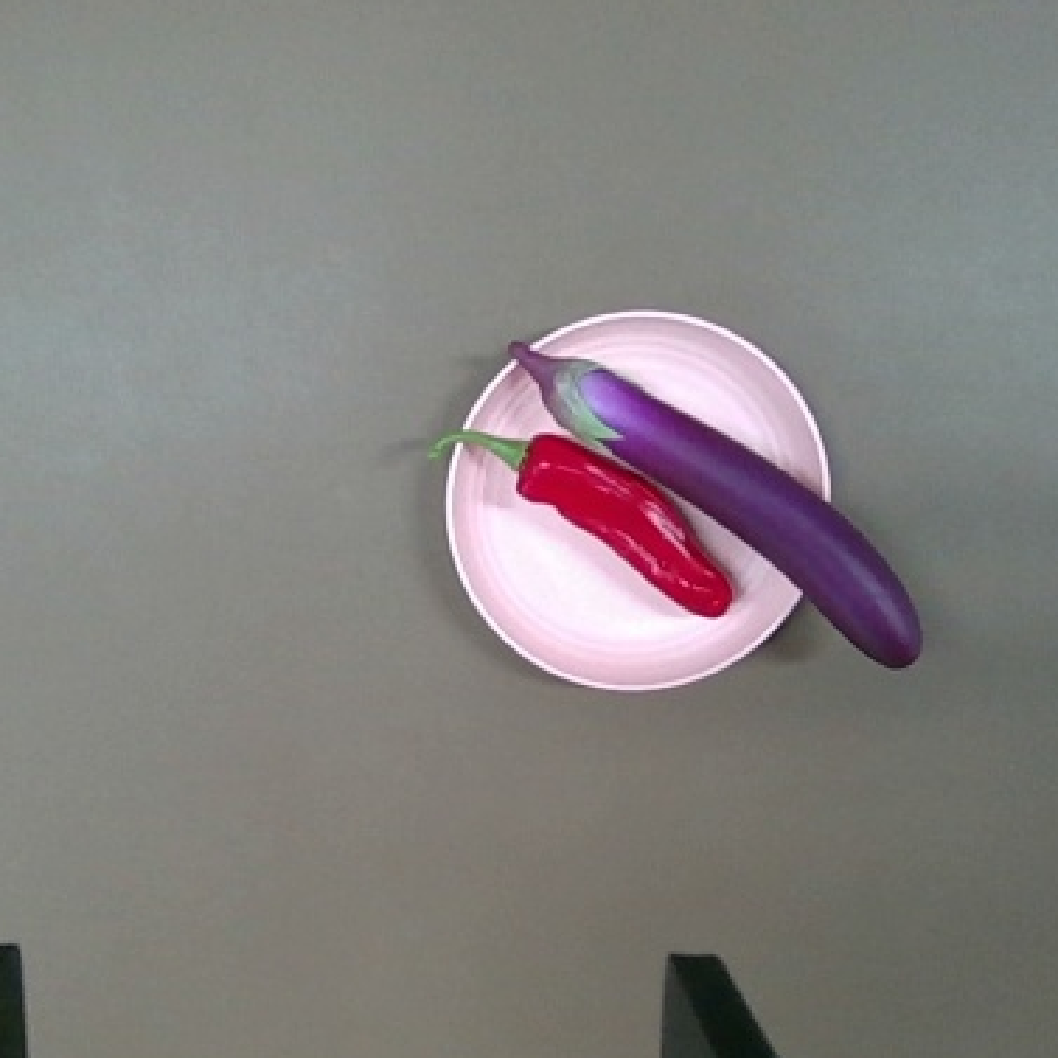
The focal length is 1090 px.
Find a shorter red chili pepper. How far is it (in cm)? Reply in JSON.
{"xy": [601, 495], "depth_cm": 55.6}
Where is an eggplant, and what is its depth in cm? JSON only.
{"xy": [613, 413], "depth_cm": 53.3}
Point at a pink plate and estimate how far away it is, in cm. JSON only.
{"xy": [568, 607], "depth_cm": 59.5}
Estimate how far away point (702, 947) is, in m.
0.635
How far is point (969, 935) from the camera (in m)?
0.624
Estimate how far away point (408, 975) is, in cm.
64.9
